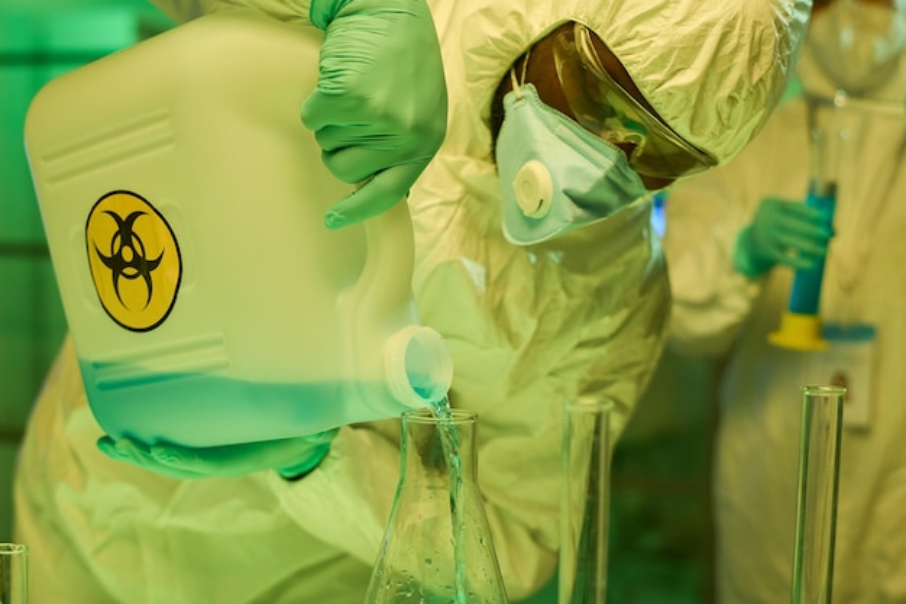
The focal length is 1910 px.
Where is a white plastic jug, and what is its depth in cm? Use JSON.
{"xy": [220, 245], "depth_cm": 134.8}
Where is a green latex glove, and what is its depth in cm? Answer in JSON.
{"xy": [225, 455], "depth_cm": 145.7}
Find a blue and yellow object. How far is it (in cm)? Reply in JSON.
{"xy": [808, 286], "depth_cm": 226.1}
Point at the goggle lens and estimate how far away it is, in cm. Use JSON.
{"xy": [621, 112], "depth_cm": 149.2}
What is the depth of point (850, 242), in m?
2.323
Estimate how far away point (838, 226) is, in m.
2.330
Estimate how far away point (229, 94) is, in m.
1.327
